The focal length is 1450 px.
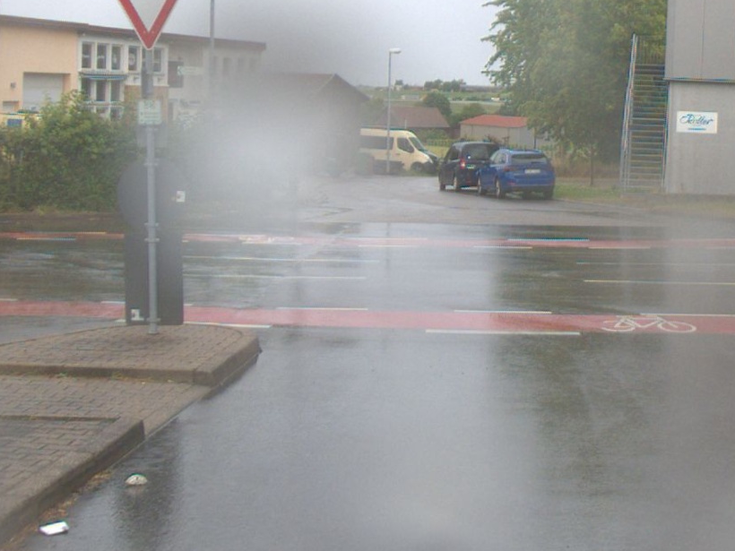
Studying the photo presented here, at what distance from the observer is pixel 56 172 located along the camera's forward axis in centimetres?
3192

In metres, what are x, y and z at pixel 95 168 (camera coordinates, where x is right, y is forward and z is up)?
(-6.05, 32.53, 2.29)

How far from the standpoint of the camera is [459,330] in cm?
1437

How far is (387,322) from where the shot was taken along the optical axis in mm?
15205

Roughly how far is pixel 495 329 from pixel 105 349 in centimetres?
448

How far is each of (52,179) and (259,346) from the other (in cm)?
2070

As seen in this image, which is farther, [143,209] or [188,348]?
[143,209]

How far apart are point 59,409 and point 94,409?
1.05 ft

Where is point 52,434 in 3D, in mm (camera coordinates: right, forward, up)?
(-1695, 7984, -810)

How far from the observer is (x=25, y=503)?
633 cm

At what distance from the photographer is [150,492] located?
728cm

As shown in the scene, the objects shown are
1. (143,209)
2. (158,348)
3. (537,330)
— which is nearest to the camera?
(158,348)

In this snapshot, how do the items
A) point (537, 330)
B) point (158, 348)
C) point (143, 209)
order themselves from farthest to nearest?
point (143, 209) → point (537, 330) → point (158, 348)

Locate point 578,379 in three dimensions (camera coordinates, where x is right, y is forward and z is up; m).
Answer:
(1.59, 10.89, -0.75)

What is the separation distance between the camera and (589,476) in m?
7.53

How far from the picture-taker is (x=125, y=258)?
33345 millimetres

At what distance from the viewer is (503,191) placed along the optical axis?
45179 mm

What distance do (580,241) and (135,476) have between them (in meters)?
19.5

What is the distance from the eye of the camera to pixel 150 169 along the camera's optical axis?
33.7m

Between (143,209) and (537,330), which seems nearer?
(537,330)

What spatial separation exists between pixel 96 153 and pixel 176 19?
817 inches

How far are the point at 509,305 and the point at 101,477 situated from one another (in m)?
9.56
